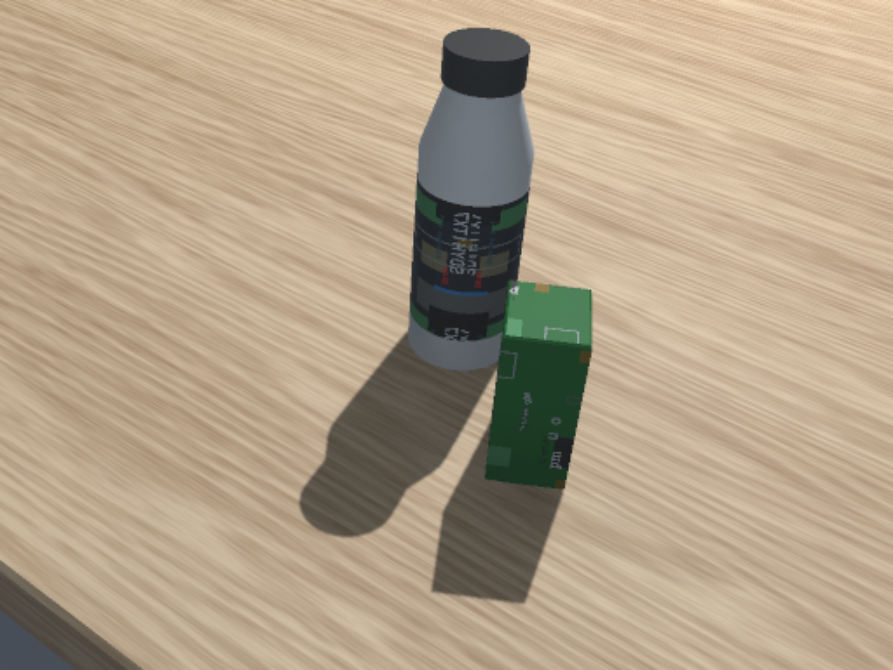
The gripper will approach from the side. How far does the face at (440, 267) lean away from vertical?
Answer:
roughly 0 degrees
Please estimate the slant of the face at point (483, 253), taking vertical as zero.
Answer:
roughly 0 degrees
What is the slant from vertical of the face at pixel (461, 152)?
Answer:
roughly 18 degrees
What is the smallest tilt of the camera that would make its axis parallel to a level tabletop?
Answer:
roughly 37 degrees
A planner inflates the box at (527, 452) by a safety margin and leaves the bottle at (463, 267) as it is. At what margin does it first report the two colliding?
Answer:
roughly 3.0 cm
